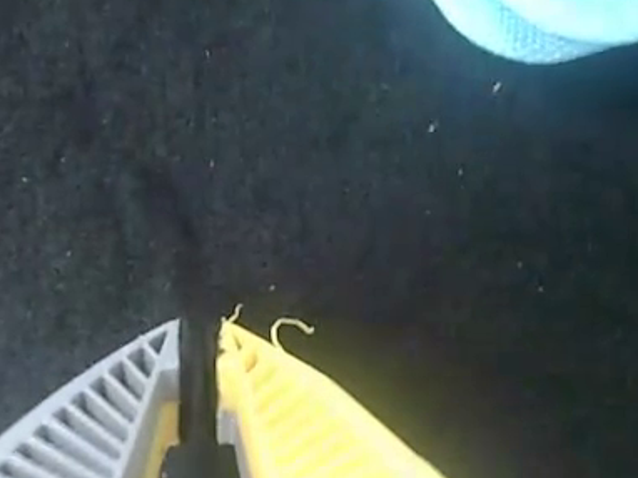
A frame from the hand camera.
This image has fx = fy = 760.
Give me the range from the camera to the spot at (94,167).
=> 0.144m
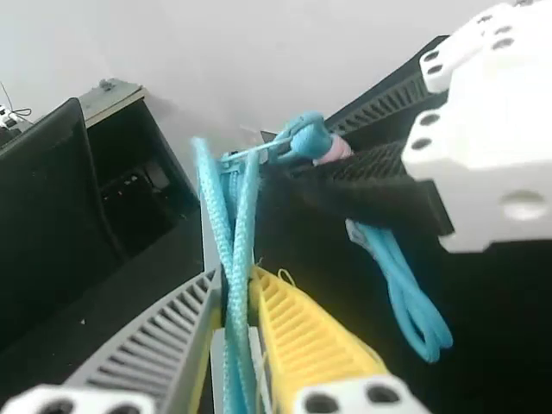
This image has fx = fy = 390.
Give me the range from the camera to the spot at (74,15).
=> 1.427m
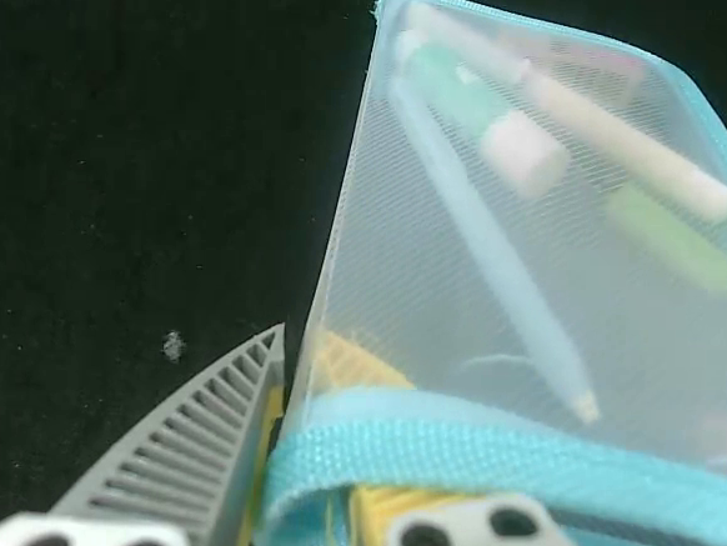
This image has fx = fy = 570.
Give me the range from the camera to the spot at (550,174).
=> 0.193m
